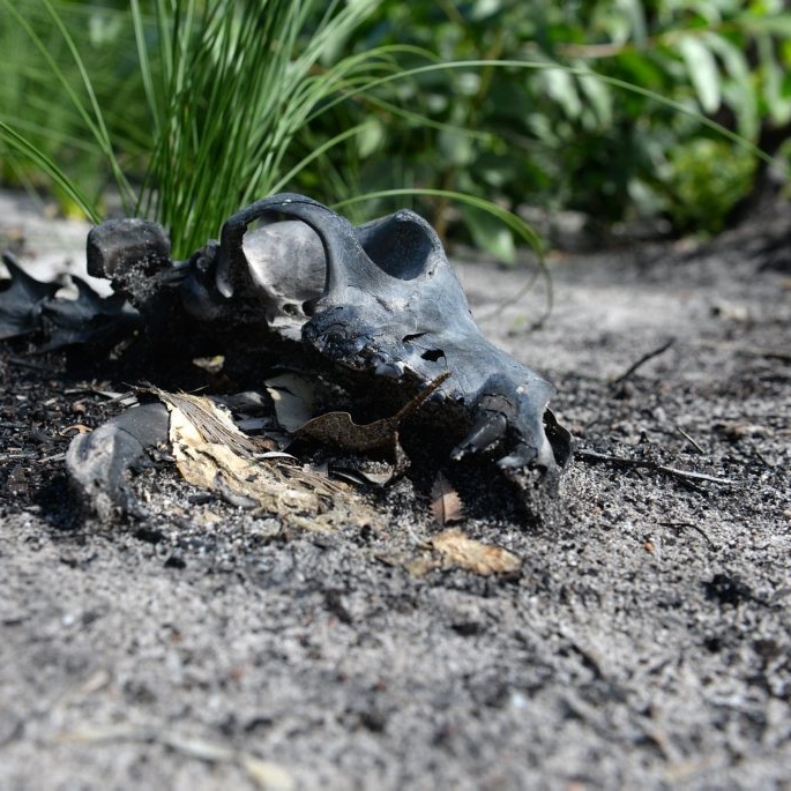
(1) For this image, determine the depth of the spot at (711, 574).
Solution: 44.8 centimetres
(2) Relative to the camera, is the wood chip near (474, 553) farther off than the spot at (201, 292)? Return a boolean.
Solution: False
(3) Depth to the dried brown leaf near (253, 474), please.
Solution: 46.9 centimetres
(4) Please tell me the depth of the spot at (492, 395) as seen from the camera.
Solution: 45.5 centimetres
